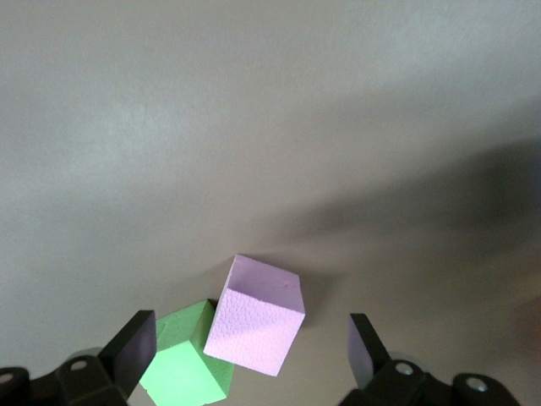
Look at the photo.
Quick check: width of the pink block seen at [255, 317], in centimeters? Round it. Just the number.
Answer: 6
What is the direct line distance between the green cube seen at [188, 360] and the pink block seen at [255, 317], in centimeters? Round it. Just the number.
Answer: 7
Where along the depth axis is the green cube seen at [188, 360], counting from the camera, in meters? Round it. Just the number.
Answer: 0.25
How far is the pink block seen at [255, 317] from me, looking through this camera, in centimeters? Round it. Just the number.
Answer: 23
